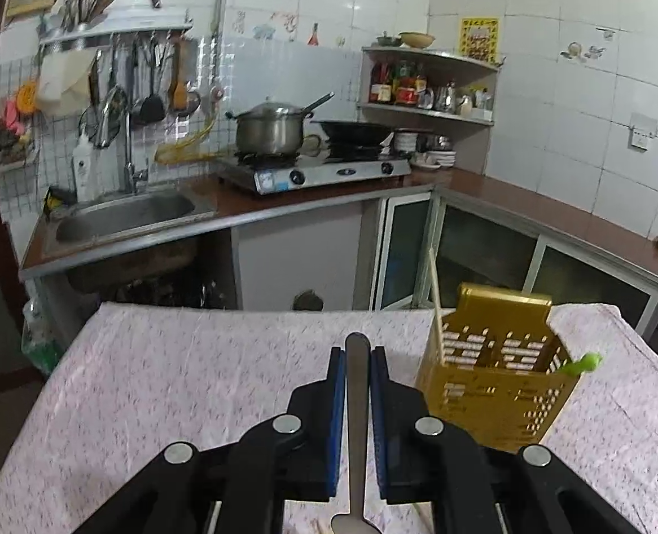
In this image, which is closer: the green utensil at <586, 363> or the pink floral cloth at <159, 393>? the green utensil
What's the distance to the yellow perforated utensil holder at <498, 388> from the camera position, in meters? 0.278 meters
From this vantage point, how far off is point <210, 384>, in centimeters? 40.0 centimeters
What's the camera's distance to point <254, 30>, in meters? 1.234 meters
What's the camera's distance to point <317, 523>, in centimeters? 25.4 centimeters
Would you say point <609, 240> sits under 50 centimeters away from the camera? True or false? false
